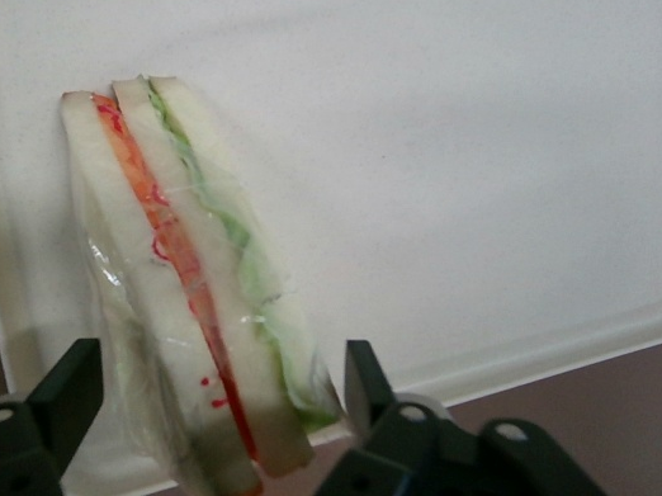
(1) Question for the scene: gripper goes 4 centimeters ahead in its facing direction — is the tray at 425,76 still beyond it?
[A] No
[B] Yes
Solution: [B]
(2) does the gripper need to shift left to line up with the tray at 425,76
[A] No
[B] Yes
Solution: [A]
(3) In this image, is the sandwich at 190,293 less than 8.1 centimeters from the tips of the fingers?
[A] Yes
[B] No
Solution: [A]
